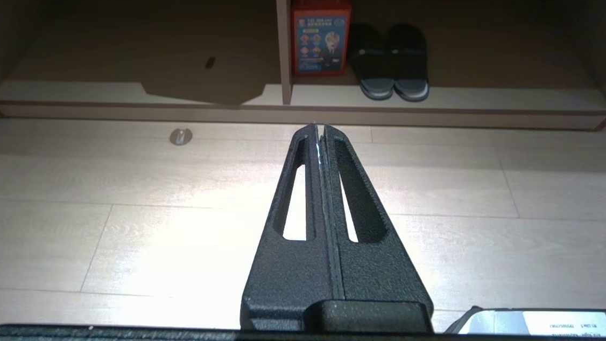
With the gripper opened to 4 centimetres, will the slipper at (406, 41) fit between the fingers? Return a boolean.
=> false
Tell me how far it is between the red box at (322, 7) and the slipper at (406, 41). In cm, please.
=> 29.1
